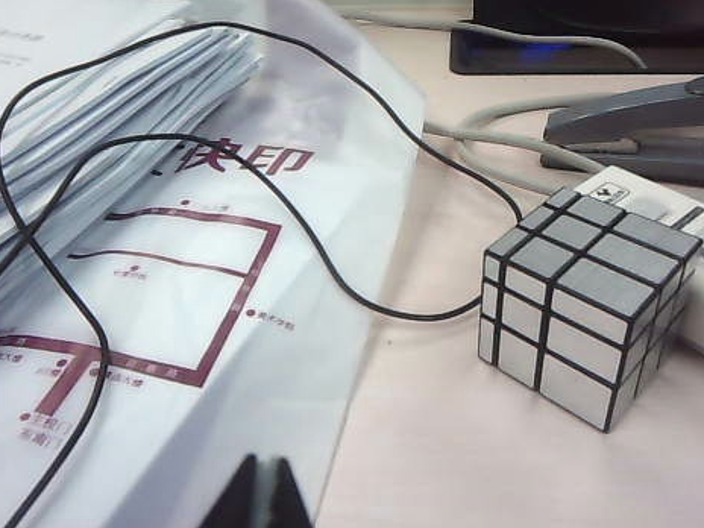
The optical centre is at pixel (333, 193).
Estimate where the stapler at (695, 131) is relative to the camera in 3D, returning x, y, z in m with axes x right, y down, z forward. 0.194, -0.033, 0.371
